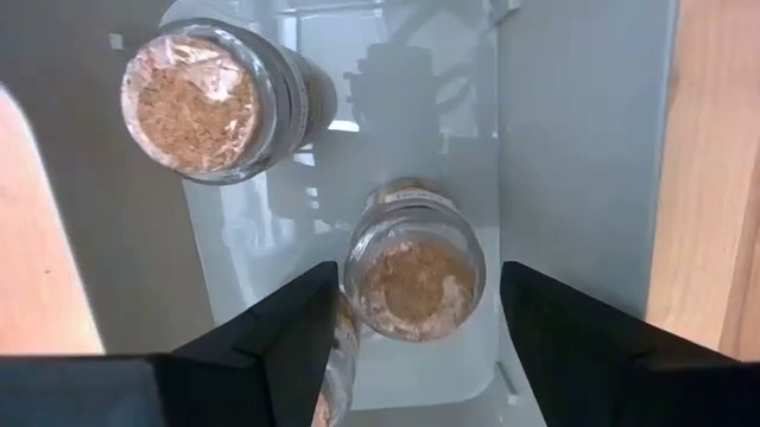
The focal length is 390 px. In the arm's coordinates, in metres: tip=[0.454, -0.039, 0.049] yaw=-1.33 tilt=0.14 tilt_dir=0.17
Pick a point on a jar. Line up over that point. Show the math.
Jar: pixel (228, 100)
Spot straight below the gripper: (418, 284)
Error right in the picture ≈ -0.044 m
Error up in the picture ≈ 0.050 m
Picture right, in the arm's axes = (cos(yaw), sin(yaw)) = (cos(-1.33), sin(-1.33)) = (0.238, -0.971)
Picture up, in the arm's axes = (-sin(yaw), cos(yaw)) = (0.971, 0.238)
Move = error right × picture right + error up × picture up = -0.044 × (0.238, -0.971) + 0.050 × (0.971, 0.238) = (0.038, 0.055) m
Target = tip + move = (0.454, -0.039) + (0.038, 0.055) = (0.492, 0.016) m
Distance to move = √(0.038² + 0.055²) = 0.067 m
Lined up before the move (within 0.02 m)? 0.067 ≥ 0.02, so no
